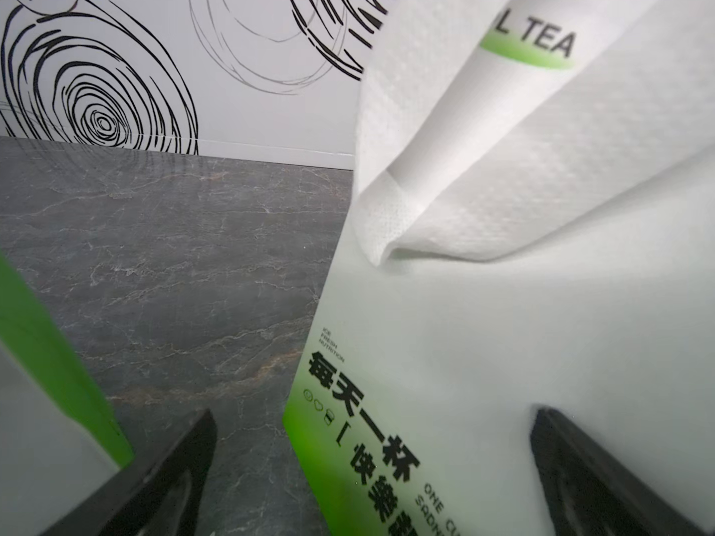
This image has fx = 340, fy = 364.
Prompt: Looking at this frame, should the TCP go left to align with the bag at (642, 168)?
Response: no

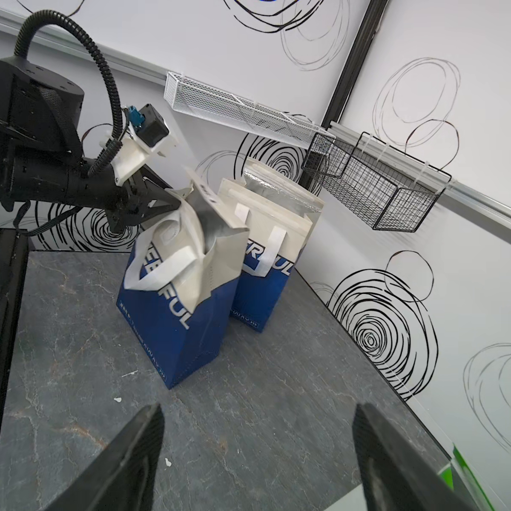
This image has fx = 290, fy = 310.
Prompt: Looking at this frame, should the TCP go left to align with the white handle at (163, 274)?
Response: yes

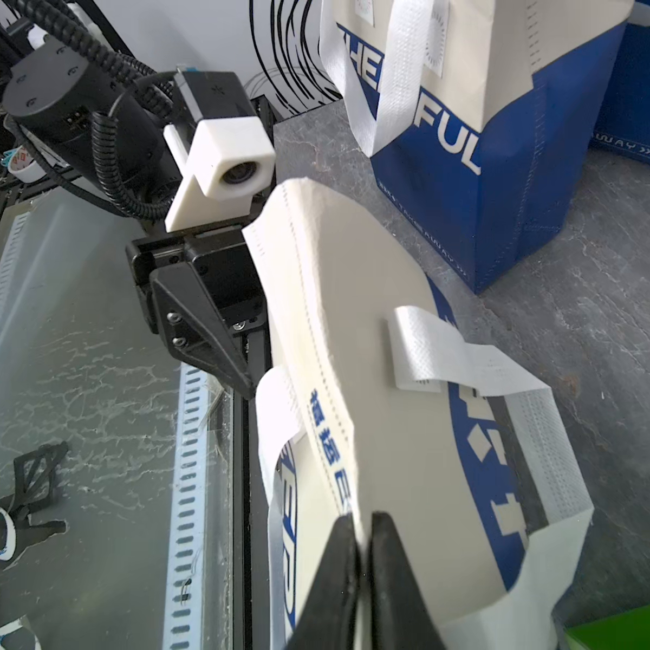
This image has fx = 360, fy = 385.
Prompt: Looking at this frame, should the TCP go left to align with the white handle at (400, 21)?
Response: no

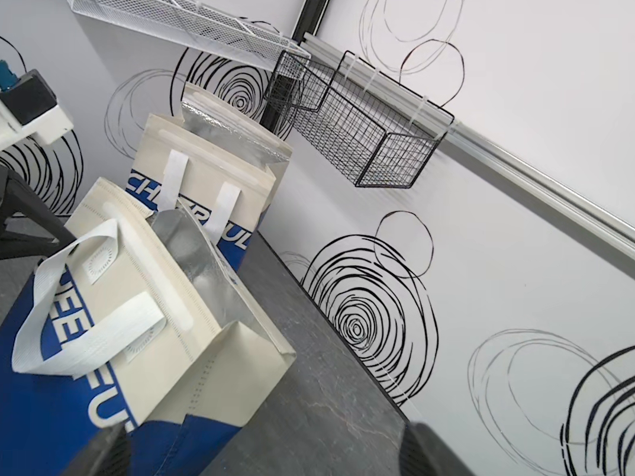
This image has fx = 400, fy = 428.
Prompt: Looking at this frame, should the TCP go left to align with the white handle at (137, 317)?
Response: yes

